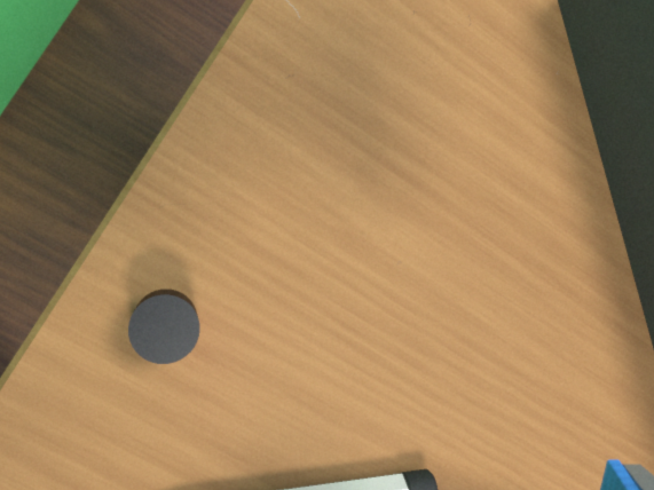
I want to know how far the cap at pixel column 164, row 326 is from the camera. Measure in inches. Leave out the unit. 6.3
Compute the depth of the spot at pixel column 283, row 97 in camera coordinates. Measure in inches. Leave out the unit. 7.2
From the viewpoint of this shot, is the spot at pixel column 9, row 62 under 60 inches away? Yes
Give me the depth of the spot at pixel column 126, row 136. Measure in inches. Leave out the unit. 36.7
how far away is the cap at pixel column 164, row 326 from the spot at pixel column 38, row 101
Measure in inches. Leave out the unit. 34.0
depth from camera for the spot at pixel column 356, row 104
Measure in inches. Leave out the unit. 7.4
